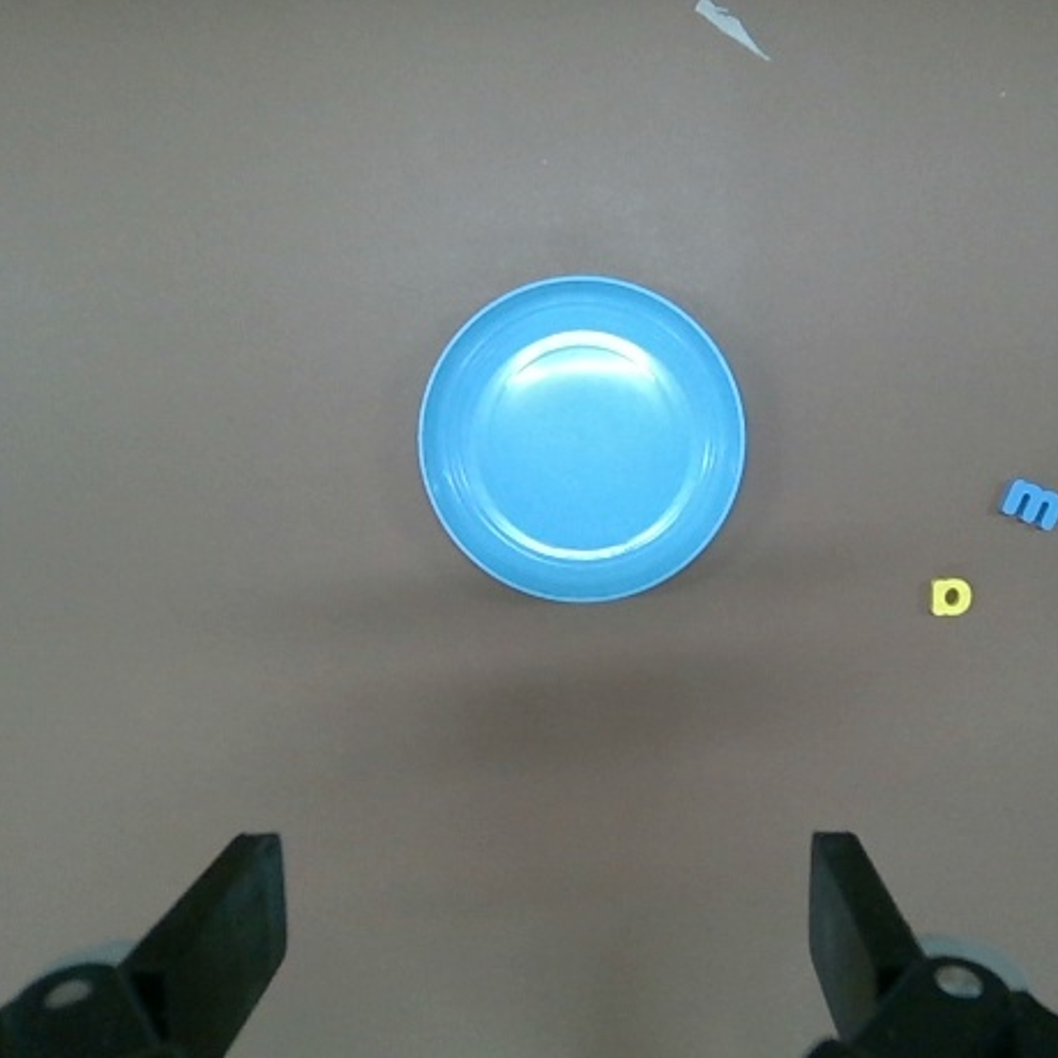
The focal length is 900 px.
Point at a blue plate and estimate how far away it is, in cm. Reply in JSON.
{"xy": [582, 413], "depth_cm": 55.5}
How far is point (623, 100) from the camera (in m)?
0.536
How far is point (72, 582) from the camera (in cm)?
56.8
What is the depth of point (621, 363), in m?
0.551
